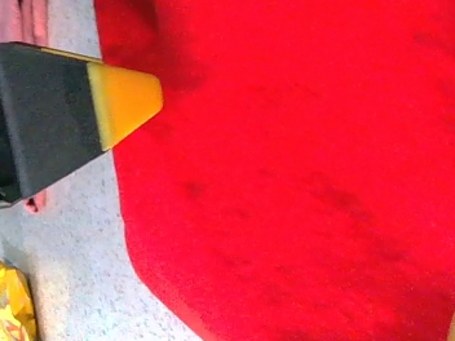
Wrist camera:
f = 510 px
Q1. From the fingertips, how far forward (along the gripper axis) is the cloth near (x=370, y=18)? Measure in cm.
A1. 8.8 cm

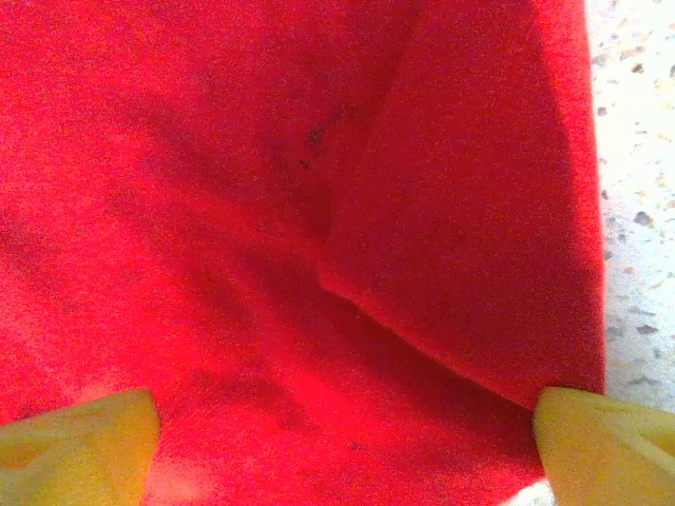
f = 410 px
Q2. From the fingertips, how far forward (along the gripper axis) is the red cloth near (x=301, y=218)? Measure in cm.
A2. 3.4 cm

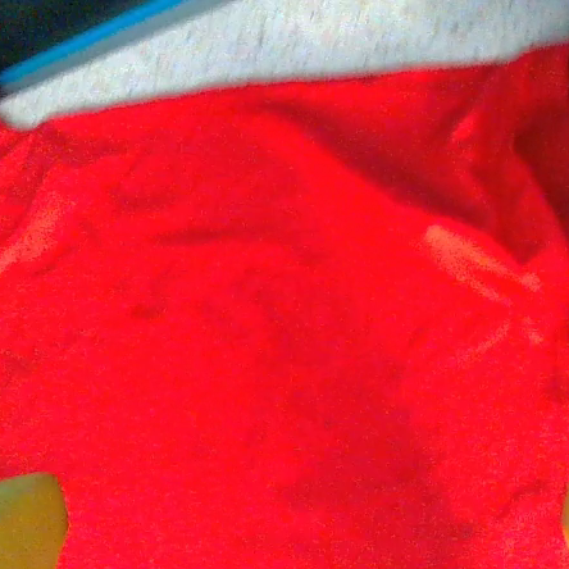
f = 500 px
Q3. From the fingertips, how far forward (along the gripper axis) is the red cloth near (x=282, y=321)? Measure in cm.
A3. 19.4 cm

